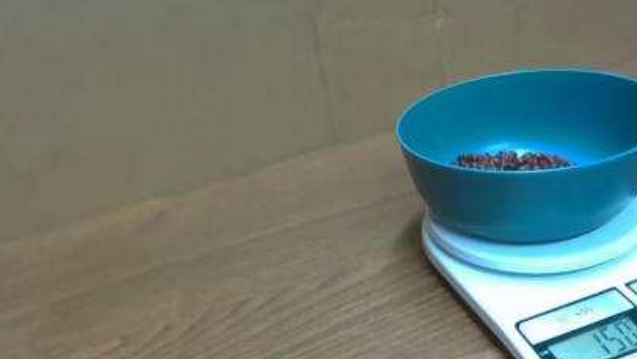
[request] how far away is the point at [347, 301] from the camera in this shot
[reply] 36.6 centimeters
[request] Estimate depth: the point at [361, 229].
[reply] 44.8 centimeters
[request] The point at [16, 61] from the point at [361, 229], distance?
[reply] 39.1 centimeters
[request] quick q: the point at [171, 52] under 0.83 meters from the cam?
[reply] yes
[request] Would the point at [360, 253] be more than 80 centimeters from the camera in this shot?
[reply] no
